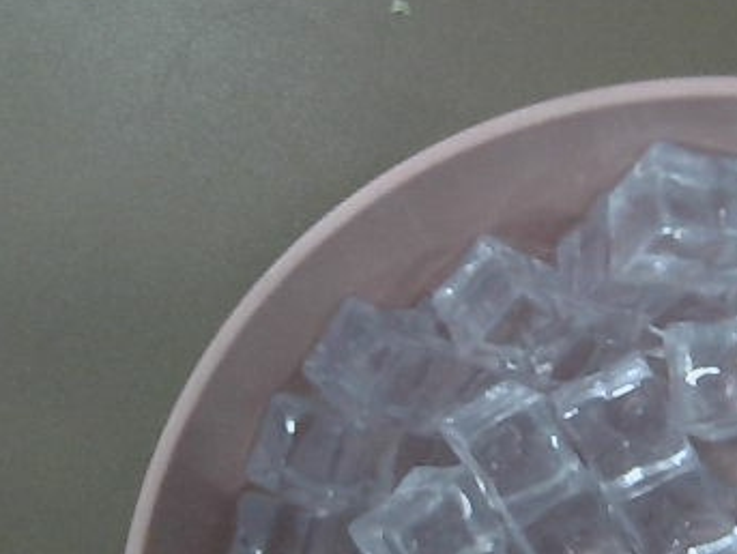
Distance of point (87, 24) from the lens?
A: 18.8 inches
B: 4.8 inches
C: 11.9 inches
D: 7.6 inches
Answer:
C
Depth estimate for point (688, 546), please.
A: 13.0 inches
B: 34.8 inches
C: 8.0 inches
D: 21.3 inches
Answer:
C
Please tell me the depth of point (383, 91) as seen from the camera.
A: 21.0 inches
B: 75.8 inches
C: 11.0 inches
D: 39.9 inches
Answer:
C
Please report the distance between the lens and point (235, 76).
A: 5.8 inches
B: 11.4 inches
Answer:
B
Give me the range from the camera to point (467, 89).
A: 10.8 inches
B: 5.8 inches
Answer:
A
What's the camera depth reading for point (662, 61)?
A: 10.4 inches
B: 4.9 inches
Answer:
A
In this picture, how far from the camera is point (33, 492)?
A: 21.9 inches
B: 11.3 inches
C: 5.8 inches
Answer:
B
